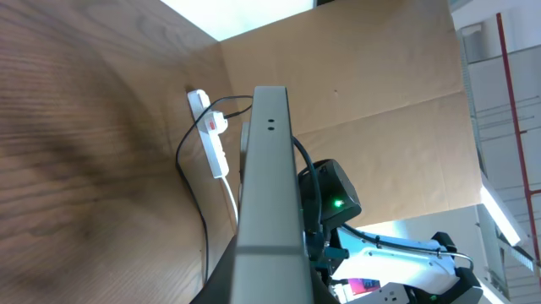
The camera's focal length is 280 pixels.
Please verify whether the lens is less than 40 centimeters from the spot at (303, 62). No.
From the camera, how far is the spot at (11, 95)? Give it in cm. 24.0 centimeters.
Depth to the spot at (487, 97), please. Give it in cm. 269.9 centimeters.
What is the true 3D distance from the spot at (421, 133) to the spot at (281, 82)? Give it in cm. 51.9 centimeters.
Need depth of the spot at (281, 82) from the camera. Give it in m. 0.981 meters.
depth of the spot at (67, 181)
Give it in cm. 27.1 centimeters.
